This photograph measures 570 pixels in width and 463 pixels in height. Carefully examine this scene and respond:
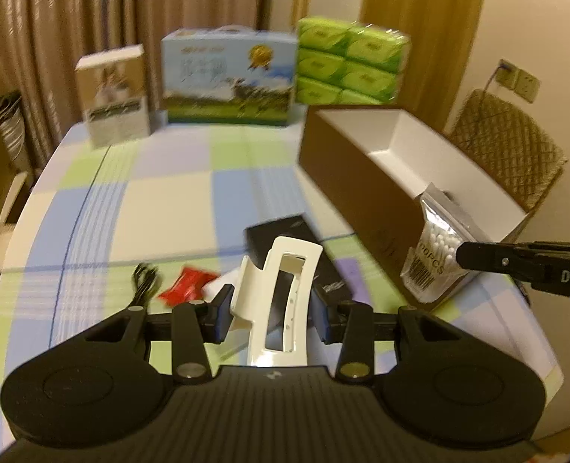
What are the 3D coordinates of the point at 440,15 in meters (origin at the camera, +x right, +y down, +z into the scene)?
(0.494, -0.658, 0.566)

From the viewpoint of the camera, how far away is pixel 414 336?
0.07 m

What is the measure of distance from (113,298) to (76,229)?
143 millimetres

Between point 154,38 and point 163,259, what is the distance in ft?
4.10

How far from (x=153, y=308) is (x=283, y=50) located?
496mm

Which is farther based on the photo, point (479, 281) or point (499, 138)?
point (499, 138)

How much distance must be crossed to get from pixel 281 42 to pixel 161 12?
0.99 meters

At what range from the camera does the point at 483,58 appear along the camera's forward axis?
64.9 centimetres

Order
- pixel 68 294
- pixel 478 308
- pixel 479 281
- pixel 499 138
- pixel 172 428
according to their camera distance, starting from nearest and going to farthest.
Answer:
1. pixel 172 428
2. pixel 68 294
3. pixel 478 308
4. pixel 479 281
5. pixel 499 138

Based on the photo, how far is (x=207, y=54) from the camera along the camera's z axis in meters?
0.45

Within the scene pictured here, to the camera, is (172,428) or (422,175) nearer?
(172,428)

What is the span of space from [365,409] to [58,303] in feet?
1.17

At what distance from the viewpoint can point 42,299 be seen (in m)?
0.24

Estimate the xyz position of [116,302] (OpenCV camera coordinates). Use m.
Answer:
(-0.192, 0.083, 0.272)

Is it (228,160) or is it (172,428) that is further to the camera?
(228,160)

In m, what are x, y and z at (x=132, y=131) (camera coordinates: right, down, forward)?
(-0.309, -0.201, 0.479)

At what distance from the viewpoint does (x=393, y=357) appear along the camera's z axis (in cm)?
27.1

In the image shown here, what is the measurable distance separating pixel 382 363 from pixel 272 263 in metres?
0.20

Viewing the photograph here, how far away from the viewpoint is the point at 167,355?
244mm

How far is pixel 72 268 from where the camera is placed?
28.5 cm

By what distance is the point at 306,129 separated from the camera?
433mm

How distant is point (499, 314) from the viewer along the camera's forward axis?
1.038 feet

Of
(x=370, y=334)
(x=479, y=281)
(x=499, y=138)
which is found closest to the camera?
(x=370, y=334)
